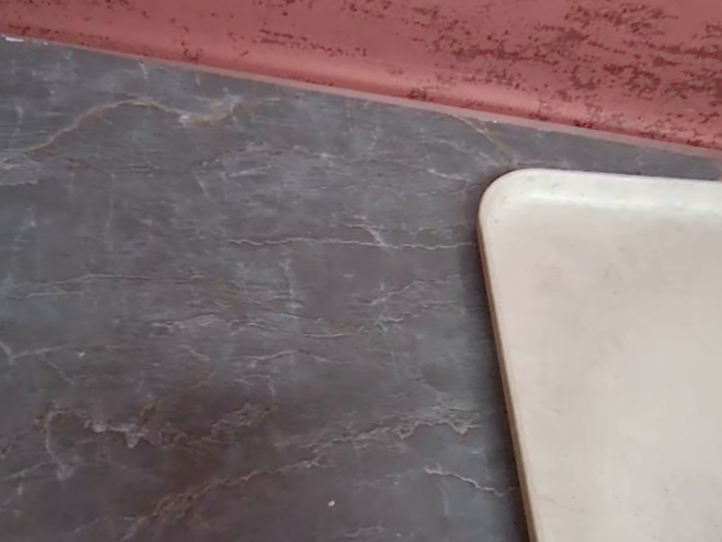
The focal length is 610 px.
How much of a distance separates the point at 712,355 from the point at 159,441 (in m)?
0.24

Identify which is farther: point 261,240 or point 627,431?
point 261,240

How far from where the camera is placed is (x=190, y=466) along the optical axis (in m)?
0.22

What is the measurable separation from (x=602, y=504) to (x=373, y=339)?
10.7 centimetres

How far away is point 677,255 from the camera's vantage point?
0.31 metres

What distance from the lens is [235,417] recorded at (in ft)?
0.76

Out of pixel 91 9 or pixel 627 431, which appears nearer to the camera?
pixel 627 431

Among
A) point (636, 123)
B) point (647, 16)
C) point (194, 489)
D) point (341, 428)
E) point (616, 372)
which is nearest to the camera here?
point (194, 489)

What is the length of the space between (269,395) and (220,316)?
0.04 meters

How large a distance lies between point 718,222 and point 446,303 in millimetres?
156

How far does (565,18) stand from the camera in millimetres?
352

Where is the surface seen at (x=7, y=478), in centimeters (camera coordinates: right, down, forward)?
(-12.5, 6.8, 20.5)

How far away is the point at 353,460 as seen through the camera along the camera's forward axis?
0.744 feet

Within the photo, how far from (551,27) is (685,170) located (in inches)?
4.01

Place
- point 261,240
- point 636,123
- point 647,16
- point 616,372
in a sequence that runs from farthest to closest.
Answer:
point 636,123 > point 647,16 > point 261,240 > point 616,372

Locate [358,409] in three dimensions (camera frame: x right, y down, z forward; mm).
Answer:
(-1, 52, 241)

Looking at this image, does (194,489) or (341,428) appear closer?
(194,489)

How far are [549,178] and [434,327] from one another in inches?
3.89

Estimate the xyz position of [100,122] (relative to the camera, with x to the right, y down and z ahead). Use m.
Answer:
(-0.131, -0.067, 0.318)

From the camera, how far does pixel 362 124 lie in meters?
0.34

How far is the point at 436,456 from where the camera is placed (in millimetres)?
233

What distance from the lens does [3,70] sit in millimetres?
331

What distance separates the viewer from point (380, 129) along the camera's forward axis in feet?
1.12
